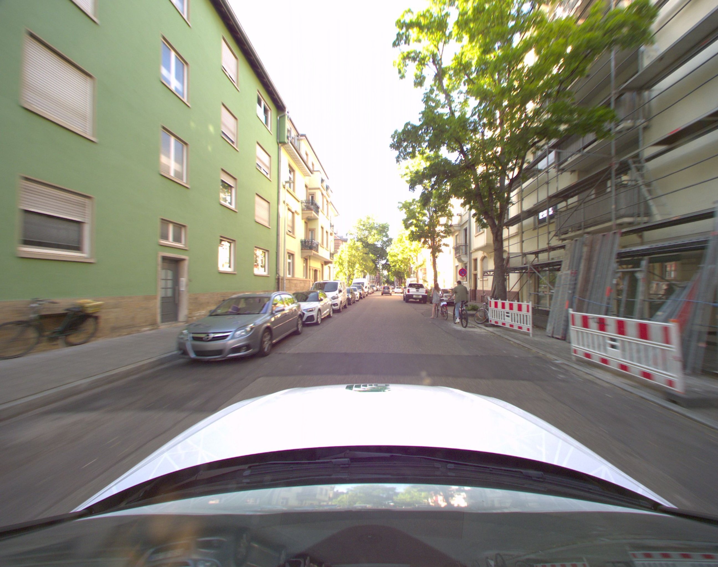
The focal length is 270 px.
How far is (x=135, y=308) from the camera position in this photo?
7.78 m

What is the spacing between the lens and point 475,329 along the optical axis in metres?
10.00

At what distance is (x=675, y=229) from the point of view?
283 inches

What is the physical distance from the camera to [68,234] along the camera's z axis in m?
6.34

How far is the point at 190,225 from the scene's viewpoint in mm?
9997

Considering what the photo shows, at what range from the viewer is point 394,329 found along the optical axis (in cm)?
941

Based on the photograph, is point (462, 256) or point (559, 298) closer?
point (559, 298)

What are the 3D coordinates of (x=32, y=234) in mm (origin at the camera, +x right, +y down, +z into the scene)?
(-7034, -1001, 5703)

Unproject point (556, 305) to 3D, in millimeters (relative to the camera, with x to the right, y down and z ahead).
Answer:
(5992, 727, 8360)

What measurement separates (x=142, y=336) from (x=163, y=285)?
2.10m

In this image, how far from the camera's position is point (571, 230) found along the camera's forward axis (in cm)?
1001

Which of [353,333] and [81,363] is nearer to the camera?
[81,363]

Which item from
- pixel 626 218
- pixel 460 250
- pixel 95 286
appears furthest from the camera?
pixel 460 250

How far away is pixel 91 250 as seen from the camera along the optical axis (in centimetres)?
672

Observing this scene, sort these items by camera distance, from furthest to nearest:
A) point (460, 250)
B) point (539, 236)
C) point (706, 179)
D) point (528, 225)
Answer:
point (460, 250)
point (528, 225)
point (539, 236)
point (706, 179)

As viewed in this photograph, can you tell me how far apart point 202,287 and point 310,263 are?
15100 millimetres

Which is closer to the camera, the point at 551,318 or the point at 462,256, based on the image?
the point at 551,318

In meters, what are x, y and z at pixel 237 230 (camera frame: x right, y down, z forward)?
(-6.21, -2.47, 13.16)

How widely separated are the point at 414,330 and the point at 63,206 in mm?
9814

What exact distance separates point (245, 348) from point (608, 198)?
11.2 metres

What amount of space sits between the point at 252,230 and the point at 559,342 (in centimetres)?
1431

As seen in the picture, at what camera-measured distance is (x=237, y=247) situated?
43.2ft

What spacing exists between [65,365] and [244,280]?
9.11 meters
